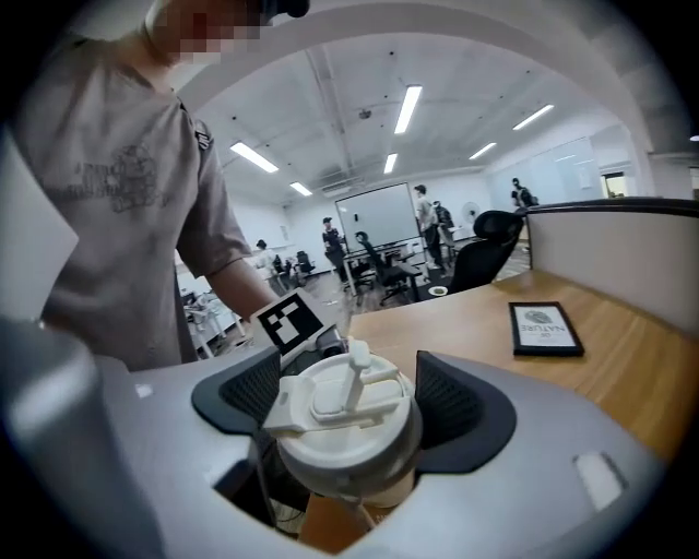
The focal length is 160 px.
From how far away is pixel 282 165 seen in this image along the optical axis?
365.4cm

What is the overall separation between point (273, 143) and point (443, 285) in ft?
13.00

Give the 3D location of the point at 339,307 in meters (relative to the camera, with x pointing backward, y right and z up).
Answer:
(-2.823, -0.173, -0.580)

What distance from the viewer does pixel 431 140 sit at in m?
3.88

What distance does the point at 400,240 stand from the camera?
2580mm

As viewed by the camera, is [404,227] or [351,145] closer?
[404,227]

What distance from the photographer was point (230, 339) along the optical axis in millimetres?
2468

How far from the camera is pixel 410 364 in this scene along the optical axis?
12.60 inches

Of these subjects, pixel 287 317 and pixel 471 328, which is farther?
pixel 471 328

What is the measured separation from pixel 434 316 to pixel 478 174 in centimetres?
730.6

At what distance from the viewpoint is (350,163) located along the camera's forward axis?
15.033ft

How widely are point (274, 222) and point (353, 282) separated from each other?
382.8 cm

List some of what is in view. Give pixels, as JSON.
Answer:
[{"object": "lid", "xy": [344, 404]}]

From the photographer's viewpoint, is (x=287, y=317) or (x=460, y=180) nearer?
(x=287, y=317)

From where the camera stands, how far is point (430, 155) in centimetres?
467.9

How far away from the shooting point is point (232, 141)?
214.7 cm

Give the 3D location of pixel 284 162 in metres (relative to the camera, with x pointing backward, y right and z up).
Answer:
(-3.561, -1.638, 2.844)

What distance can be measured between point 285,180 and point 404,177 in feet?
12.95
